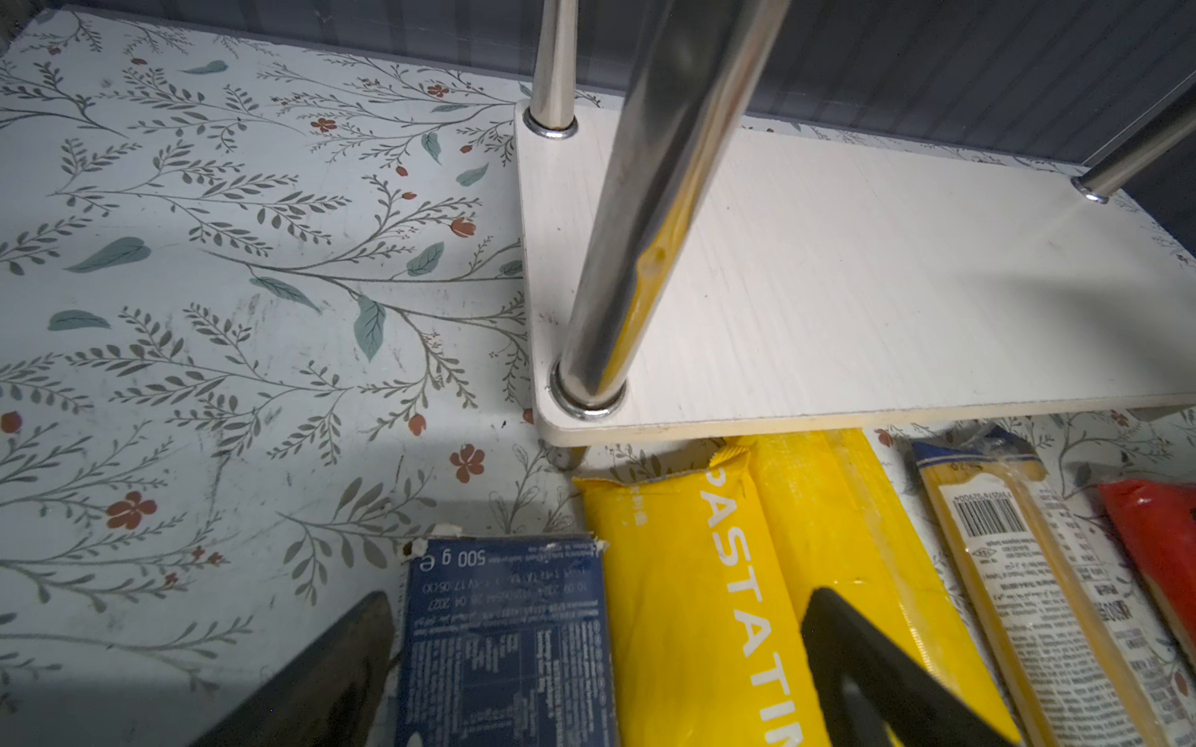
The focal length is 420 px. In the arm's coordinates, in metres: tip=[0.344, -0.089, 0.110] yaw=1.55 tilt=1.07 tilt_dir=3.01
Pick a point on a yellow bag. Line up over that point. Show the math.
Yellow bag: at (698, 615)
Going straight down, the gripper lands at: (562, 630)
Error right in the image ≈ 0.054 m
Error up in the image ≈ 0.006 m
Image right, in the arm's axes = (cos(yaw), sin(yaw)) = (cos(1.55), sin(1.55)) = (0.021, 1.000)
Image up, in the arm's axes = (-sin(yaw), cos(yaw)) = (-1.000, 0.021)
Move = error right × image right + error up × image up = 0.054 × (0.021, 1.000) + 0.006 × (-1.000, 0.021) = (-0.005, 0.054) m
Target = tip + move = (0.344, -0.089) + (-0.005, 0.054) = (0.339, -0.035) m
Distance to move = √((-0.005)² + 0.054²) = 0.054 m
Lined up before moving (within 0.02 m)? 0.054 ≥ 0.02, so no
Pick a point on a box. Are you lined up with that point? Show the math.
Box: at (504, 646)
Going straight down, the gripper lands at: (562, 630)
Error right in the image ≈ -0.020 m
Error up in the image ≈ -0.004 m
Image right, in the arm's axes = (cos(yaw), sin(yaw)) = (cos(1.55), sin(1.55)) = (0.021, 1.000)
Image up, in the arm's axes = (-sin(yaw), cos(yaw)) = (-1.000, 0.021)
Move = error right × image right + error up × image up = -0.020 × (0.021, 1.000) + (-0.004) × (-1.000, 0.021) = (0.004, -0.020) m
Target = tip + move = (0.344, -0.089) + (0.004, -0.020) = (0.348, -0.109) m
Distance to move = √(0.004² + (-0.020)²) = 0.02040 m
Lined up (within 0.02 m)? 0.02040 ≥ 0.02, so no
